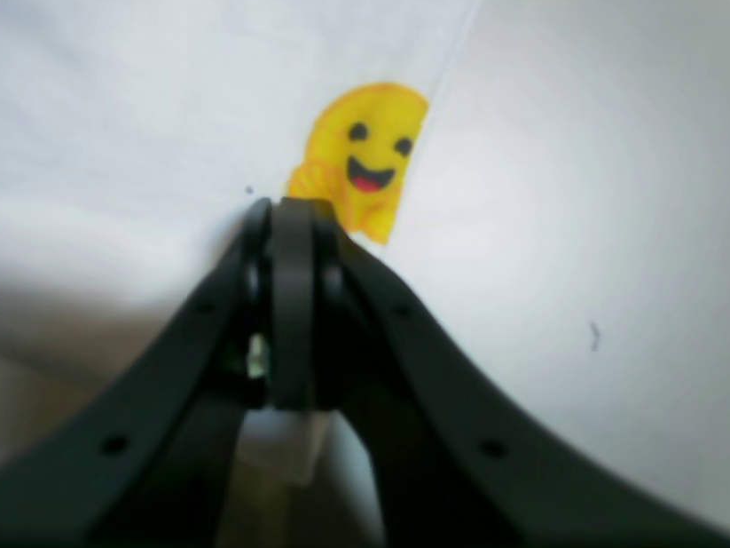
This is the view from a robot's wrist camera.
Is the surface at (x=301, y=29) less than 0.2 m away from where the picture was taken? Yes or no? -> Yes.
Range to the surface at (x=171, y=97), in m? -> Approximately 0.119 m.
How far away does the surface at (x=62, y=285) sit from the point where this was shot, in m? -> Close to 0.115 m.
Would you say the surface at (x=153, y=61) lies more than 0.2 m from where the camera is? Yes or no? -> No.
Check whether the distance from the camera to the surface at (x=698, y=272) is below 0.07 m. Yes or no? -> No.
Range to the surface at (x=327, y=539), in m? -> 0.125 m or so.
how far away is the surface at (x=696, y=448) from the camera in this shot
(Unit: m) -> Somewhere near 0.134 m.
